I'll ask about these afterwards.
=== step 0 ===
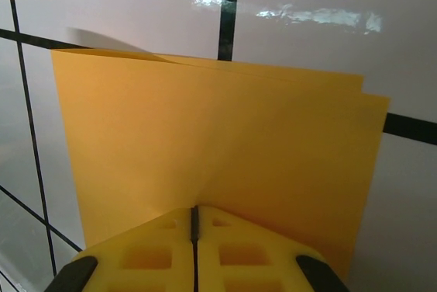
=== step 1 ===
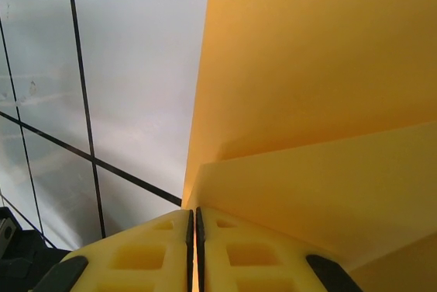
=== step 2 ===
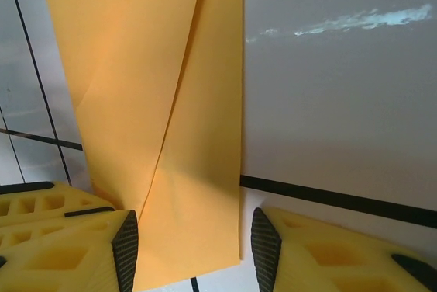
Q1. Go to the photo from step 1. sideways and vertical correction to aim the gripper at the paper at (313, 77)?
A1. 2.6 cm right / 4.9 cm up

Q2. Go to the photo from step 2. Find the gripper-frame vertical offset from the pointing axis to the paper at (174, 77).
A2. 3.8 cm up

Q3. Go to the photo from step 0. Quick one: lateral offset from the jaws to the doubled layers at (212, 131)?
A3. 0.4 cm right

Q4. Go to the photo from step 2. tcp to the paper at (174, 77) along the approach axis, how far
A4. 2.4 cm

